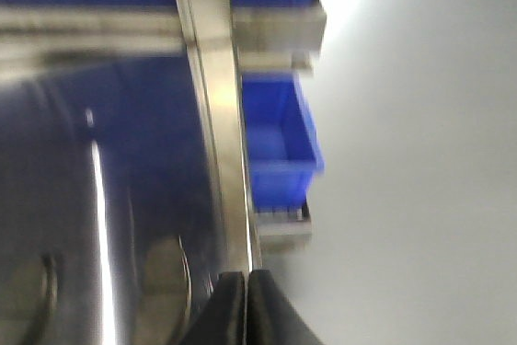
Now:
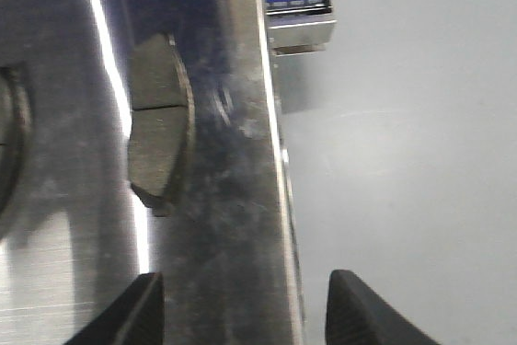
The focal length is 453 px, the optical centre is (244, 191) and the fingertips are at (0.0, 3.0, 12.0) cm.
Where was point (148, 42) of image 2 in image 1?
[163, 244]
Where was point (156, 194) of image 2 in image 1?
out of view
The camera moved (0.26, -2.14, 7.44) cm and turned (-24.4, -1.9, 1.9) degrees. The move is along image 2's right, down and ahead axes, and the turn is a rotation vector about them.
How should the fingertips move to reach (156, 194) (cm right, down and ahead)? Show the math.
Same point in image 1: out of view, so can't triangulate
Depth ≈ 24.4 cm
Right of the camera = (x - centre x) × depth / focal length = (156 - 244) × 24.4 / 453 = -4.7 cm
Down from the camera = (y - centre y) × depth / focal length = (194 - 191) × 24.4 / 453 = 0.2 cm
Offset = (right, down, depth) - fingertips = (-4.7, 0.2, 24.4) - (0.0, 3.0, 12.0) = (-4.7, -2.8, 12.4) cm
Is that point where the fingertips would close? no
